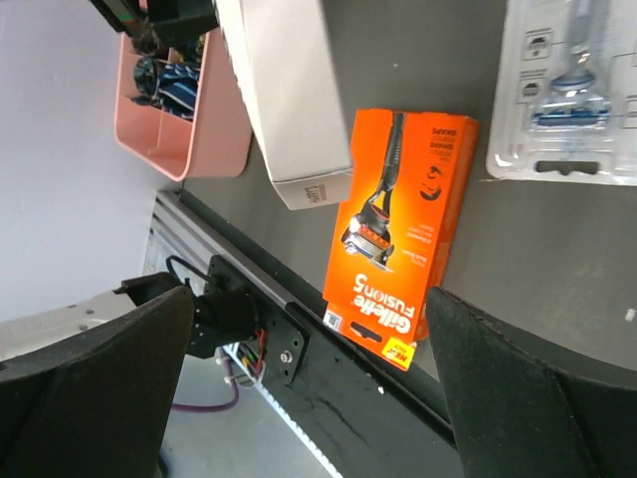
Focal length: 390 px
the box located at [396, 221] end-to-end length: 19.8 cm.
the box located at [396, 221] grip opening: 10.2 cm.
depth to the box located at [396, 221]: 31.4 cm.
